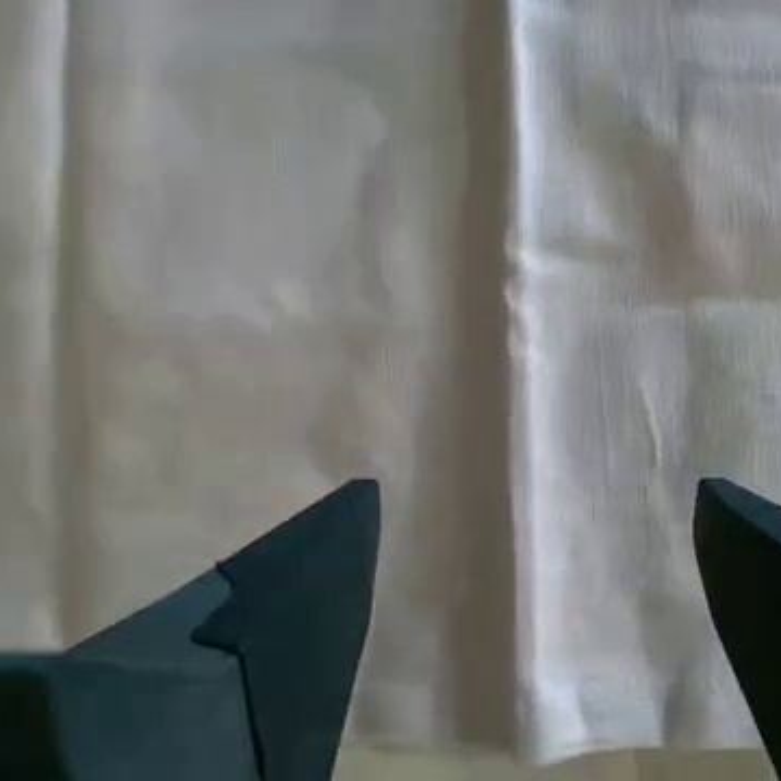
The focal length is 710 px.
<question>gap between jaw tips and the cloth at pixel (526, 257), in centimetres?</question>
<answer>7.3 centimetres.</answer>
